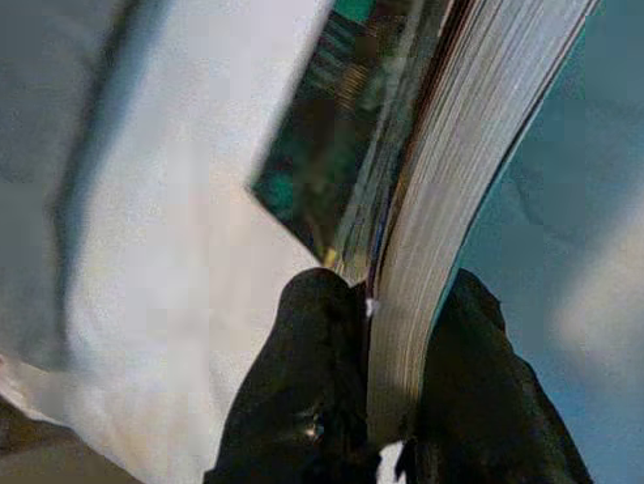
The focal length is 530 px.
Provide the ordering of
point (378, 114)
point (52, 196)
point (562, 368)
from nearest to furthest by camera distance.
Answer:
1. point (562, 368)
2. point (378, 114)
3. point (52, 196)

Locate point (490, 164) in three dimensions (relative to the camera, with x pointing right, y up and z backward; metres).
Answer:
(0.020, 0.009, -0.062)

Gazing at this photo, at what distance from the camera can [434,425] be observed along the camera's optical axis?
0.07 metres

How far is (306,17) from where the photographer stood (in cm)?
19.2

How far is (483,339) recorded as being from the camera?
2.68 inches

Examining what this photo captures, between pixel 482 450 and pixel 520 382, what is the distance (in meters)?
0.01

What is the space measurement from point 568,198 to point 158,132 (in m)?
0.17

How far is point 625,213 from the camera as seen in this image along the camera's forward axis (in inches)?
4.51

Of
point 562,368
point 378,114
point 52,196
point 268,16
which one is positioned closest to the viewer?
point 562,368

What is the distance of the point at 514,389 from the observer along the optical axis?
0.06 m

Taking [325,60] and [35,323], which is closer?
[325,60]

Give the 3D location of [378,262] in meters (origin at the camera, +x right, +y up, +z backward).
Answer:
(0.007, -0.003, -0.069)

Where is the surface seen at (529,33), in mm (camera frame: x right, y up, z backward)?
(23, 23, -58)

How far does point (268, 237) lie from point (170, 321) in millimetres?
56

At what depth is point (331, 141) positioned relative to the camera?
169mm

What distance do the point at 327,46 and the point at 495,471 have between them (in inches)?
6.02

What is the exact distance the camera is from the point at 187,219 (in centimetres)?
20.9

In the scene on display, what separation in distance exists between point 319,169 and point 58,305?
166 mm

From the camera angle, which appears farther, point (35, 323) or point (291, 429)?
point (35, 323)

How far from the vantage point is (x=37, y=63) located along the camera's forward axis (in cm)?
23.6

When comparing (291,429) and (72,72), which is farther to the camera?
(72,72)

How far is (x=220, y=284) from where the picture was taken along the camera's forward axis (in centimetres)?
19.2

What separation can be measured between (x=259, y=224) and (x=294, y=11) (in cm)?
8.1
